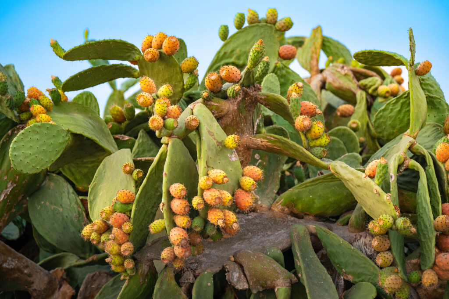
spatial distance the green cactus pad at pixel (148,199) to the prickly pear fruit at pixel (256,54)	0.47 meters
the prickly pear fruit at pixel (256,54) end-to-end length	0.08 meters
breadth of the prickly pear fruit at pixel (256,54)	0.04 meters
the green cactus pad at pixel (148,199) distance from lens	1.37 meters
